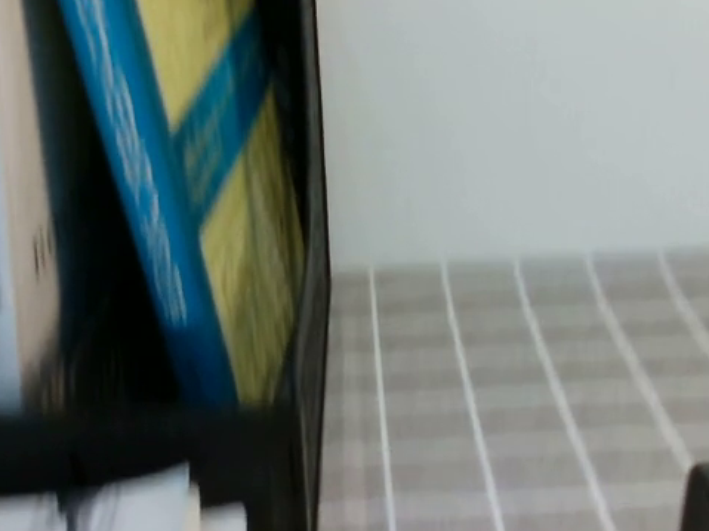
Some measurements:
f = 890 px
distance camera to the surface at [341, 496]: 421 millimetres
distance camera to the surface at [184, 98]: 371 millimetres
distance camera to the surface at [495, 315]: 556 millimetres
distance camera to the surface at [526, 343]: 528 millimetres
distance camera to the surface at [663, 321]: 542 millimetres
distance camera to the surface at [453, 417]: 469 millimetres
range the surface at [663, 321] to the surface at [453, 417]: 162 millimetres
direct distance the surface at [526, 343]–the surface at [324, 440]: 144 millimetres
